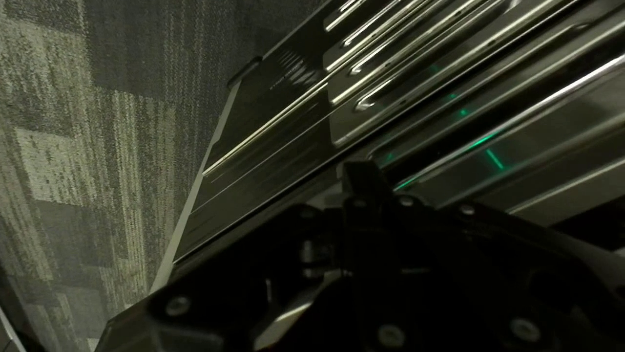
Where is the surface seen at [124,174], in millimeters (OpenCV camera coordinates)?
(-793, -14, 1498)

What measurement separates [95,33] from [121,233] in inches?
36.64

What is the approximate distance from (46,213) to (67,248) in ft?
0.761

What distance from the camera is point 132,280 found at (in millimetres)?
1912

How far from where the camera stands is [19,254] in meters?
1.819

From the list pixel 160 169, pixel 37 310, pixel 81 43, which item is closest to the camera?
pixel 81 43

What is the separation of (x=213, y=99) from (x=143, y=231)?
2.640 ft

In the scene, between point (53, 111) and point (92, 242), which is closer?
point (53, 111)

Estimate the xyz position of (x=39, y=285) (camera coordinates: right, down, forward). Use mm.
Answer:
(-1506, 588, 1967)

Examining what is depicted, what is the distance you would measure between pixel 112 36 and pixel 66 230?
1.026 metres

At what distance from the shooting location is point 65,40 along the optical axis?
3.875 ft

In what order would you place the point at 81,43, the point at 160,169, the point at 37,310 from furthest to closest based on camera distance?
the point at 37,310
the point at 160,169
the point at 81,43

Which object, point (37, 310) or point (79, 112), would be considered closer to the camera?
point (79, 112)

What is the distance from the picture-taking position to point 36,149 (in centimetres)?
143.4

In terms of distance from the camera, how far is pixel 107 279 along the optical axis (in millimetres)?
1915

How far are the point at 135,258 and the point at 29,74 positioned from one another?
94.9cm

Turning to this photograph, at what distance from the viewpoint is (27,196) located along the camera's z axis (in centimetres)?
158.3

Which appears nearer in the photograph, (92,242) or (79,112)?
(79,112)

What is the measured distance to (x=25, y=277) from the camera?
1928 mm

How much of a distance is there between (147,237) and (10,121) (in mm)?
709

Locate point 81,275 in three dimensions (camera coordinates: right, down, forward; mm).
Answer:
(-1230, 516, 1900)

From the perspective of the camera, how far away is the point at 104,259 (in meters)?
1.817

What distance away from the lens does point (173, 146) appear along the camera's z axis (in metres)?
1.407
